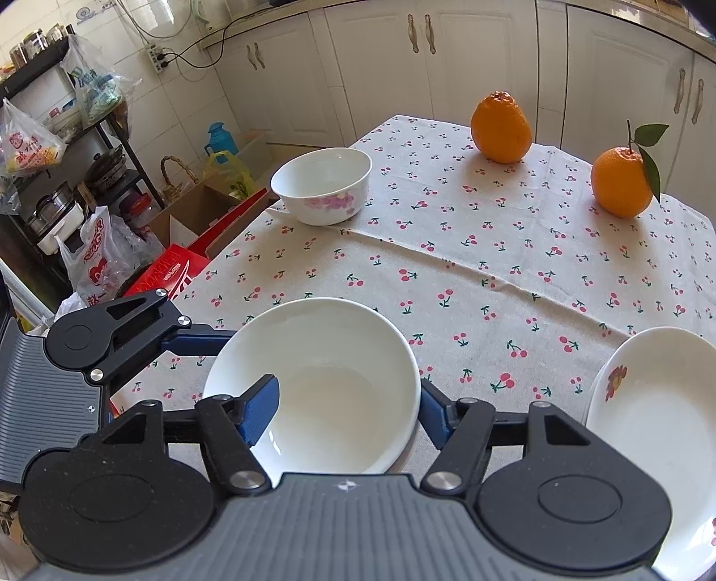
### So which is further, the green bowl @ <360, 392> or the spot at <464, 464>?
Not in this picture.

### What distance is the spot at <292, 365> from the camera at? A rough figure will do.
0.18 m.

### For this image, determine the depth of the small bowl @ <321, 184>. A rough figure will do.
0.37 m.

